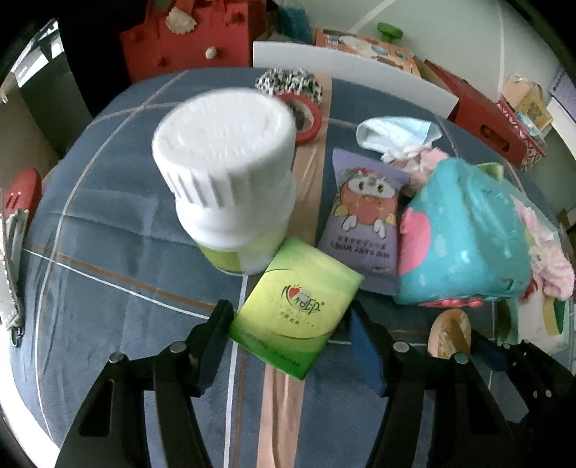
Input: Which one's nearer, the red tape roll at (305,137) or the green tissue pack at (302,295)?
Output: Between the red tape roll at (305,137) and the green tissue pack at (302,295), the lens is nearest to the green tissue pack.
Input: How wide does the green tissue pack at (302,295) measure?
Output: Edge to edge, the green tissue pack at (302,295) spans 4.5 cm.
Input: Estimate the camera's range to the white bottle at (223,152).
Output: From the viewpoint of this photo, the white bottle at (223,152) is 5.7 cm away.
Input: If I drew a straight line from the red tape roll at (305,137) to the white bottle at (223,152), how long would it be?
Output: The white bottle at (223,152) lies at a distance from the red tape roll at (305,137) of about 14.3 cm.
